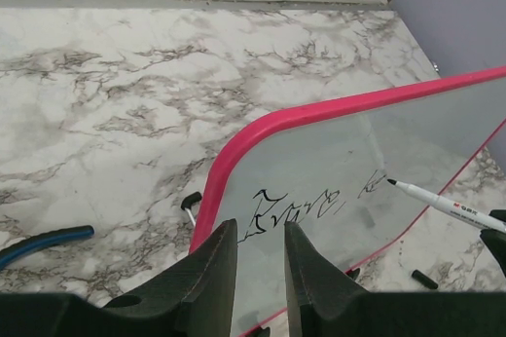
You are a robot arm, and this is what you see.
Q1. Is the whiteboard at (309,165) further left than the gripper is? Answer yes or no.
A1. no

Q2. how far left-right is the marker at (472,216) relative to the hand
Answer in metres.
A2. right: 0.133

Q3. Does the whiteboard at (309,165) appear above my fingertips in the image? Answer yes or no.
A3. yes

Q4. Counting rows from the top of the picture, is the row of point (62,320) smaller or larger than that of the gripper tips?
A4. larger

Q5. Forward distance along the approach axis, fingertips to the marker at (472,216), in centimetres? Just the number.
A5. 5.9

